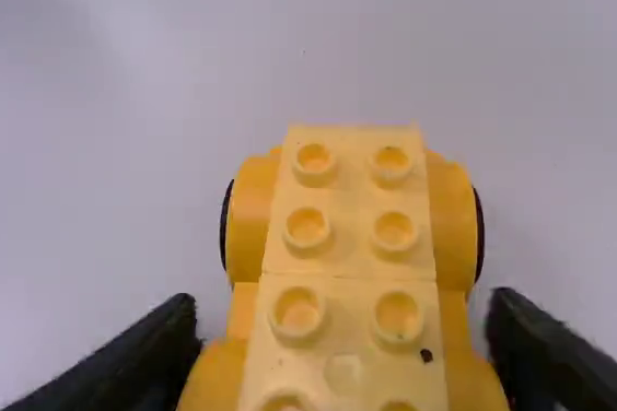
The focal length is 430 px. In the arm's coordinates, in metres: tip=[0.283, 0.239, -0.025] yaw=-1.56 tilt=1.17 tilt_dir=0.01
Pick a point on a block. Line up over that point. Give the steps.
Block: at (341, 347)
Spot straight below the gripper: (344, 315)
Error right in the image ≈ 0.000 m
Error up in the image ≈ -0.015 m
Image right, in the arm's axes = (cos(yaw), sin(yaw)) = (cos(-1.56), sin(-1.56)) = (0.011, -1.000)
Image up, in the arm's axes = (-sin(yaw), cos(yaw)) = (1.000, 0.011)
Move = error right × image right + error up × image up = 0.000 × (0.011, -1.000) + (-0.015) × (1.000, 0.011) = (-0.015, 0.000) m
New position = tip + move = (0.283, 0.239) + (-0.015, 0.000) = (0.268, 0.239) m
Length of the move = √((-0.015)² + 0.000²) = 0.015 m
Already lined up (within 0.02 m)? 0.015 < 0.02, so yes
